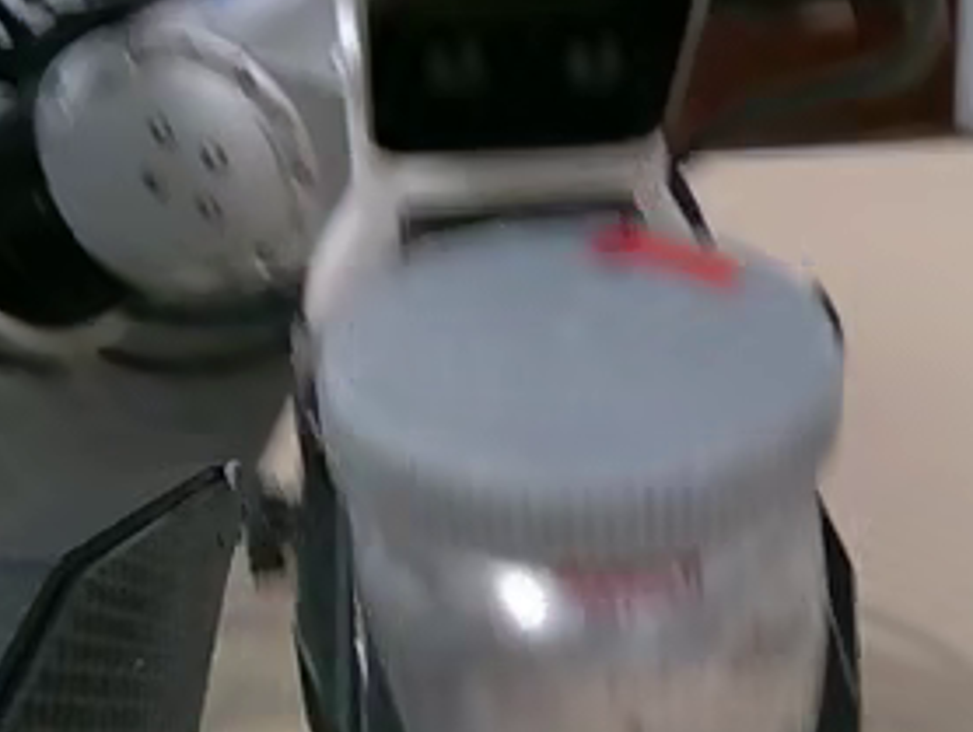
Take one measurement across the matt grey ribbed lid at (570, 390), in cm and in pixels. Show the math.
Actual span ≈ 4.5 cm
Edge pixels: (320, 390), (841, 390)
Apparent span = 841 - 320 = 521 px
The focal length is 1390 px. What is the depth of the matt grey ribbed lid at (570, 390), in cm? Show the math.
Distance from the camera = focal length * actual span / apparent span = 1390 * 4.5 / 521 = 12.0 cm
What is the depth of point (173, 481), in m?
0.091
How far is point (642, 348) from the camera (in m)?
0.123
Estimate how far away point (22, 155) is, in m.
0.289
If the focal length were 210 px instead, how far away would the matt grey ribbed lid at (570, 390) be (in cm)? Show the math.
Distance from the camera = focal length * actual span / apparent span = 210 * 4.5 / 521 = 1.8 cm
